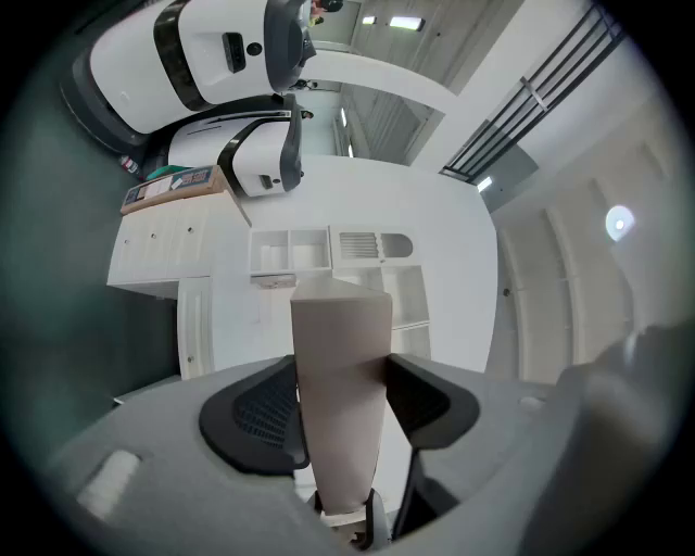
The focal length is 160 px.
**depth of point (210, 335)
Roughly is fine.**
47 cm

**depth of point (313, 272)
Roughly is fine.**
101 cm

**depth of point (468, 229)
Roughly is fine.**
174 cm

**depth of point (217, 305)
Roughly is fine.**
54 cm

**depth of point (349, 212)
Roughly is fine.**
141 cm

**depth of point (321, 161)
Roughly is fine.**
152 cm

